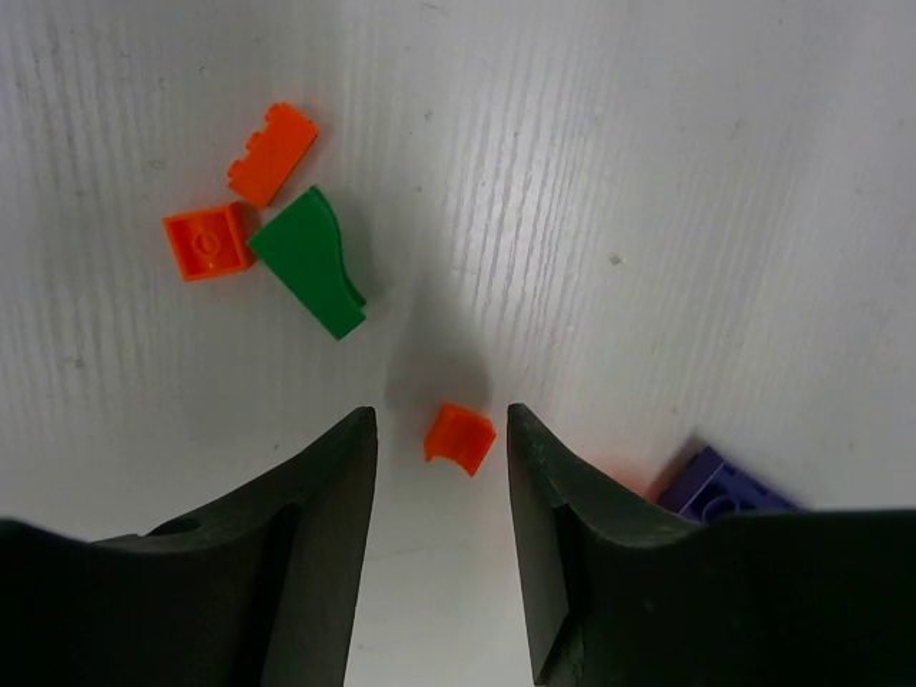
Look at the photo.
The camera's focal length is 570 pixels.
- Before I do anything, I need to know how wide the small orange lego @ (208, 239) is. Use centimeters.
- 1.7cm
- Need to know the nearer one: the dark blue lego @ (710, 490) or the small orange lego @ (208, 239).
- The small orange lego
